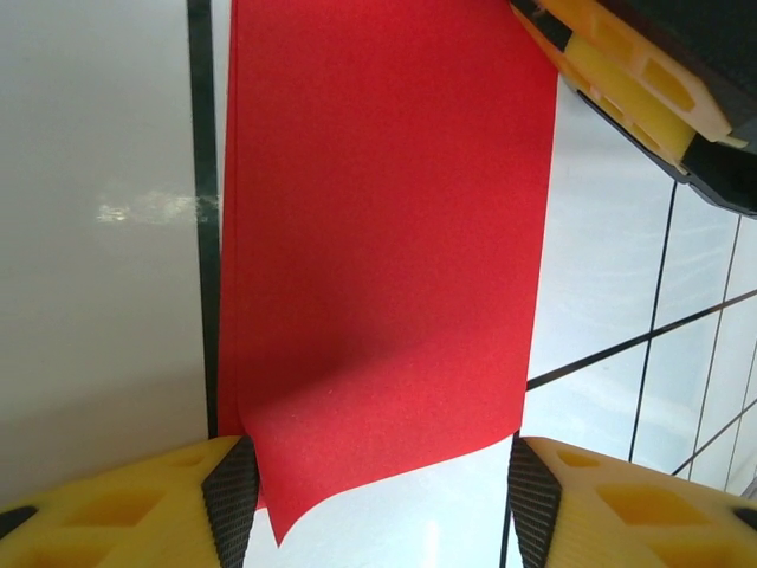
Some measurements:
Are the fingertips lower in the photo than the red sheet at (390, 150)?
Yes.

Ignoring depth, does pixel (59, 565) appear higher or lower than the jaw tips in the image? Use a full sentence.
Pixel (59, 565) is lower in the image.

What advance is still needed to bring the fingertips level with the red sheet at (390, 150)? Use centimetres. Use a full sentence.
Measured along the approach axis, the fingertips are short of the red sheet at (390, 150) by 3.6 cm.

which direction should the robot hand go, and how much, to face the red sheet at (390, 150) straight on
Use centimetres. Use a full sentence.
Aiming the tool tip at the red sheet at (390, 150) without moving forward requires 0.2 cm right and 5.3 cm up.

